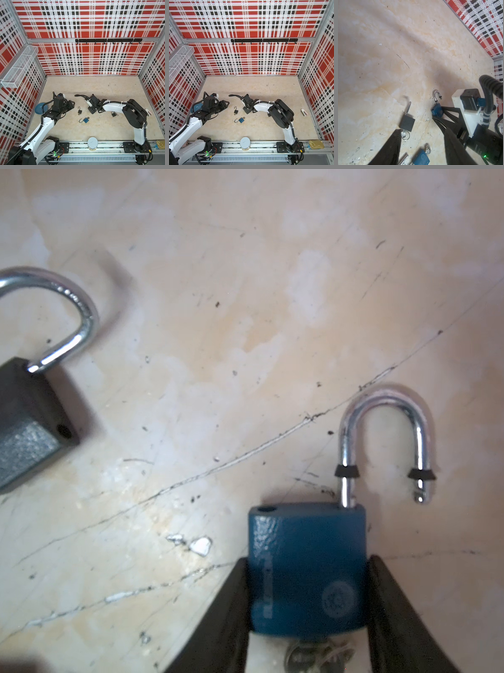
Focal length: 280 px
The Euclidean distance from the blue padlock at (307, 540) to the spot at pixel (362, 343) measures 6.4 cm.
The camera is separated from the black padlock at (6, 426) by 10.2 cm.
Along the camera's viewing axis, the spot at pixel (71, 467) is 11.2 cm out.
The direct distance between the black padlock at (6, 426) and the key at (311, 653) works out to 11.8 cm.
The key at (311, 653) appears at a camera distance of 9.4 cm.
